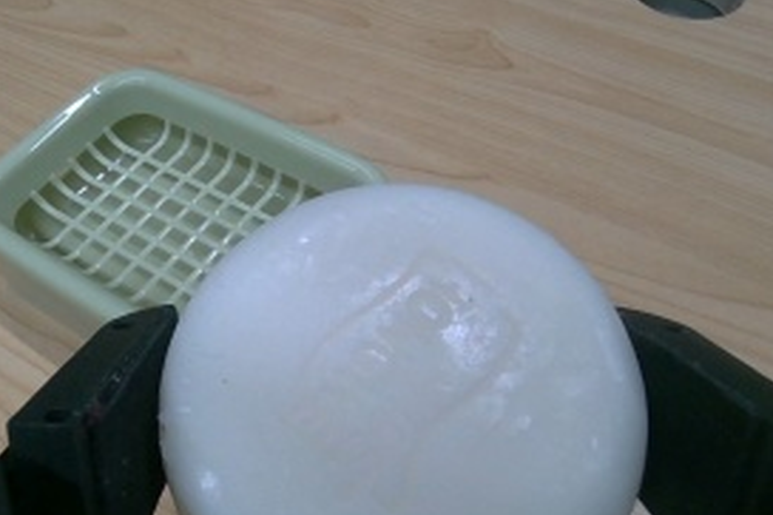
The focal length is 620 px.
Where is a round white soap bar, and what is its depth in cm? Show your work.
Position in the image: (407, 425)
Edges: (163, 423), (643, 423)
Size in pixels = 643 - 163 = 480 px
Real size ≈ 5.9 cm
Distance = focal length · real size / size in pixels = 620 · 5.9 / 480 = 7.6 cm
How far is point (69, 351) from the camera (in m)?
0.198
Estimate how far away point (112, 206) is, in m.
0.207
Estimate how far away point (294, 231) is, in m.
0.084
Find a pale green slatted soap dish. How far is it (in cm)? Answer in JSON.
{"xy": [109, 209], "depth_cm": 20.6}
